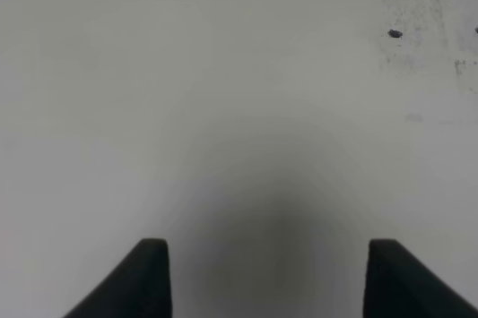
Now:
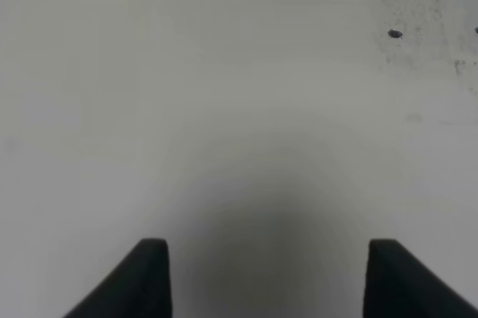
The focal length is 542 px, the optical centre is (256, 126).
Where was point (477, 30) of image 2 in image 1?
[477, 29]
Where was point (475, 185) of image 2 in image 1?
[475, 186]
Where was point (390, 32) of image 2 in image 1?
[390, 32]
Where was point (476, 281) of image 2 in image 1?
[476, 281]
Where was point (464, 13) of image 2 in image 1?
[465, 13]
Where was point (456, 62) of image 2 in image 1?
[457, 62]
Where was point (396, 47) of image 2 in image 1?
[396, 46]
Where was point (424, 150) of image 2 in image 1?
[424, 150]
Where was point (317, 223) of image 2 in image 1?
[317, 223]
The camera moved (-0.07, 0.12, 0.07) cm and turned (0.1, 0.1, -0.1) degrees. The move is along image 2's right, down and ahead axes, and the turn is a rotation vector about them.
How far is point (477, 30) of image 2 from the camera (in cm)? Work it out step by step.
Same point in image 1: (477, 29)
Lens distortion: small
Without the rotation = (477, 29) rotated by (-0.1, -0.1, 0.1) degrees = (476, 30)
Shift in x = 476 - 477 = -1 px, too small to triangulate
Depth by eye ≈ 43.2 cm
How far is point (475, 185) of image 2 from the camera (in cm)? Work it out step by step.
Same point in image 1: (475, 186)
Lens distortion: small
Without the rotation = (475, 186) rotated by (-0.1, -0.1, 0.1) degrees = (474, 187)
Shift in y = 187 - 185 = 2 px, too small to triangulate
Depth by eye ≈ 35.0 cm
